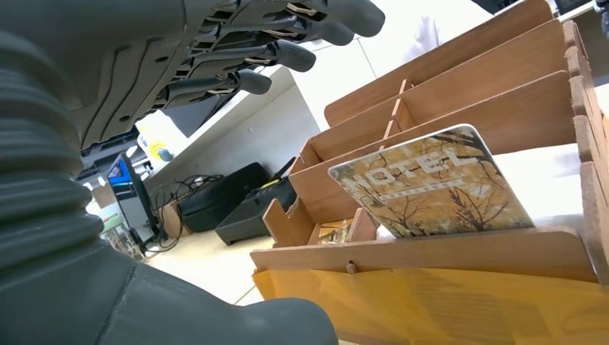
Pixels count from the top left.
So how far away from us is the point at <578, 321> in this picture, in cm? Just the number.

9.5

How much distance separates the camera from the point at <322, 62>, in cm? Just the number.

49.6

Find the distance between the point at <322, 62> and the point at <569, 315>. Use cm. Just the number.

46.2

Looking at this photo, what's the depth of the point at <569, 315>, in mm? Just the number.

96

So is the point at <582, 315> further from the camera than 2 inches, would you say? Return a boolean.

True

